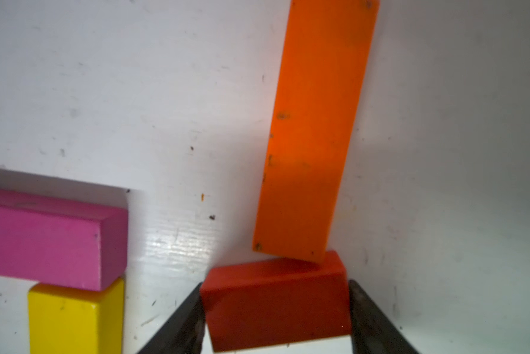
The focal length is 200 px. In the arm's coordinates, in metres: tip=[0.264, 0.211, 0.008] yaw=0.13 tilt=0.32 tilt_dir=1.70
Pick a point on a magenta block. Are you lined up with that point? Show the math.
Magenta block: at (50, 241)
Spot straight below the gripper: (274, 292)
Error right in the image ≈ -0.086 m
Error up in the image ≈ 0.029 m
Image right, in the arm's axes = (cos(yaw), sin(yaw)) = (cos(0.13), sin(0.13)) = (0.992, 0.130)
Image up, in the arm's axes = (-sin(yaw), cos(yaw)) = (-0.130, 0.992)
Move = error right · image right + error up · image up = -0.086 · (0.992, 0.130) + 0.029 · (-0.130, 0.992) = (-0.089, 0.018) m
Target = tip + move = (0.264, 0.211) + (-0.089, 0.018) = (0.175, 0.229) m
Distance to move = √((-0.089)² + 0.018²) = 0.091 m
Lined up (within 0.02 m)? 0.091 ≥ 0.02, so no
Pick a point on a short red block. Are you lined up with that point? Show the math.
Short red block: at (275, 303)
Spot straight below the gripper: (274, 292)
Error right in the image ≈ 0.000 m
Error up in the image ≈ 0.008 m (as if seen from straight overhead; perspective puts the point's pixel below the landing spot)
Image right, in the arm's axes = (cos(yaw), sin(yaw)) = (cos(0.13), sin(0.13)) = (0.992, 0.130)
Image up, in the arm's axes = (-sin(yaw), cos(yaw)) = (-0.130, 0.992)
Move = error right · image right + error up · image up = 0.000 · (0.992, 0.130) + 0.008 · (-0.130, 0.992) = (-0.001, 0.008) m
Target = tip + move = (0.264, 0.211) + (-0.001, 0.008) = (0.263, 0.219) m
Distance to move = √((-0.001)² + 0.008²) = 0.008 m
Lined up (within 0.02 m)? 0.008 < 0.02, so yes
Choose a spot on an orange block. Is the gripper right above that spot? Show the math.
Orange block: at (315, 133)
Spot straight below the gripper: (274, 292)
Error right in the image ≈ 0.014 m
Error up in the image ≈ 0.068 m
Image right, in the arm's axes = (cos(yaw), sin(yaw)) = (cos(0.13), sin(0.13)) = (0.992, 0.130)
Image up, in the arm's axes = (-sin(yaw), cos(yaw)) = (-0.130, 0.992)
Move = error right · image right + error up · image up = 0.014 · (0.992, 0.130) + 0.068 · (-0.130, 0.992) = (0.005, 0.069) m
Target = tip + move = (0.264, 0.211) + (0.005, 0.069) = (0.269, 0.280) m
Distance to move = √(0.005² + 0.069²) = 0.069 m
Lined up (within 0.02 m)? 0.069 ≥ 0.02, so no
